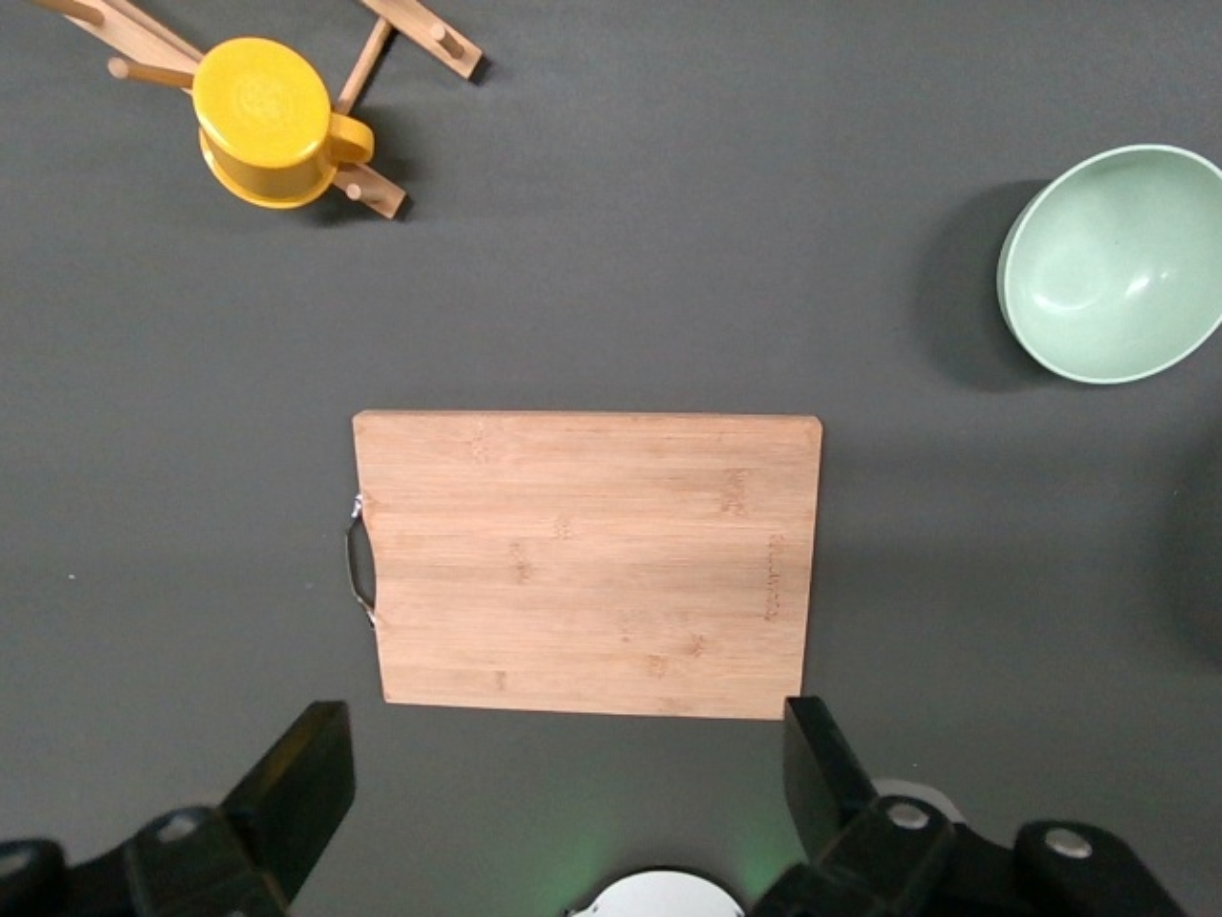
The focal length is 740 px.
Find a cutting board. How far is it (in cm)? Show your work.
Location: (589, 562)
Endpoints: (372, 560), (809, 568)
Apparent span = √((809 - 372)² + (568 - 560)²) = 437 px
Real span ≈ 32.5 cm
Depth = focal length × real span / apparent span = 740 × 32.5 / 437 = 55.0 cm
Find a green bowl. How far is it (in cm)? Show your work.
Location: (1117, 264)
Endpoints: (1109, 151), (1109, 384)
Apparent span = 384 - 151 = 233 px
Real span ≈ 13.4 cm
Depth = focal length × real span / apparent span = 740 × 13.4 / 233 = 42.6 cm
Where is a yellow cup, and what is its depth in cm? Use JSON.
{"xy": [273, 125], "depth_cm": 38.7}
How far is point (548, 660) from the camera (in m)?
0.57
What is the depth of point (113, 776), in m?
0.65
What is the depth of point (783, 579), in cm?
53.9
